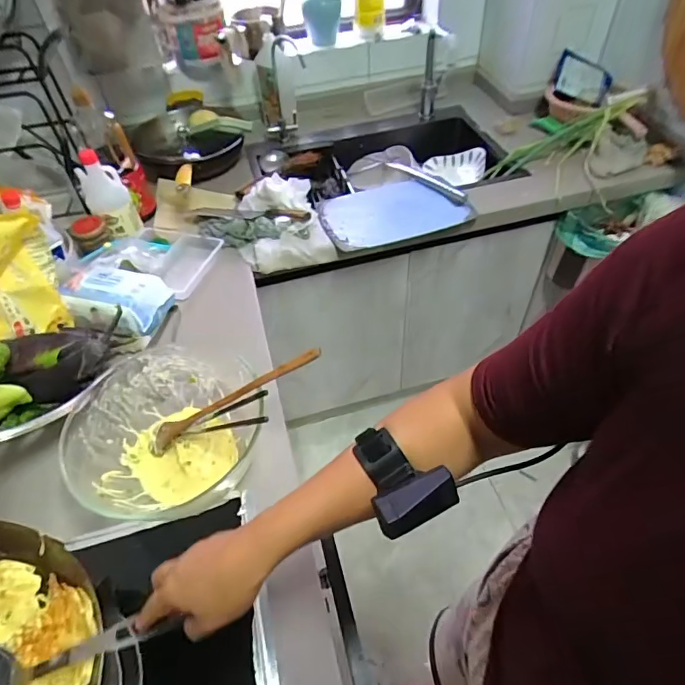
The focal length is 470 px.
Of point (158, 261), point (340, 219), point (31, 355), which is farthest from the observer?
point (340, 219)

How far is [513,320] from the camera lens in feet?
4.58

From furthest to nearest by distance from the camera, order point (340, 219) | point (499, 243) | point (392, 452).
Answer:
1. point (499, 243)
2. point (340, 219)
3. point (392, 452)

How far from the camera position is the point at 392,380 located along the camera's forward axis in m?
1.47

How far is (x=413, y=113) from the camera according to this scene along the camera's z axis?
1.44m

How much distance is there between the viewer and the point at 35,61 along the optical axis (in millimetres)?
950

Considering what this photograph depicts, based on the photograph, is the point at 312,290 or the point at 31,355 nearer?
the point at 31,355

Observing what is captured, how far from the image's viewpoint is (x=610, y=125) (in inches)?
45.55

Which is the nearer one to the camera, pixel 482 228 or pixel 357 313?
pixel 482 228

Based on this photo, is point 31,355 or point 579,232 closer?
point 31,355

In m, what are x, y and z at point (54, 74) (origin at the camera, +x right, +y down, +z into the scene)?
(-0.613, -0.571, 0.999)

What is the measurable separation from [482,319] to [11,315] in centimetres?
112.7

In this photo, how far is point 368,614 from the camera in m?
1.27

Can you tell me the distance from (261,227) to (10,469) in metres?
0.64

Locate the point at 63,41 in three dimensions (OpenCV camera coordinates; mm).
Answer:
(-596, -643, 1001)

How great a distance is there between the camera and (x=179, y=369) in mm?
731

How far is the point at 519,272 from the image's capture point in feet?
4.21

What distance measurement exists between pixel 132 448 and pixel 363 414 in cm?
102.0

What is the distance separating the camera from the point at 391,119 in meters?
1.43

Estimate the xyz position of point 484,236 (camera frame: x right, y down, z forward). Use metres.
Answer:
(0.358, -0.265, 1.178)

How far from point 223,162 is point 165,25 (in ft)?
1.14

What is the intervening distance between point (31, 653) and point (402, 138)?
4.376ft

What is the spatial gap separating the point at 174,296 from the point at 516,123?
1026mm
